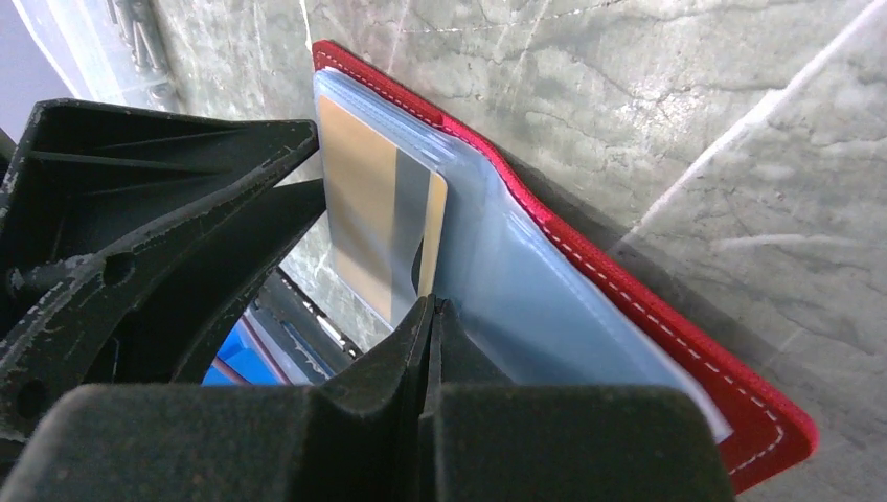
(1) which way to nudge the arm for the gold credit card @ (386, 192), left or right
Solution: Left
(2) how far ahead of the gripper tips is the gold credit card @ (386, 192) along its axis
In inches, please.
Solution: 0.8 inches
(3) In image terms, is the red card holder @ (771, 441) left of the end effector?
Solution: No
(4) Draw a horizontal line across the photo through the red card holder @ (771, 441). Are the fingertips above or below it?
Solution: Above
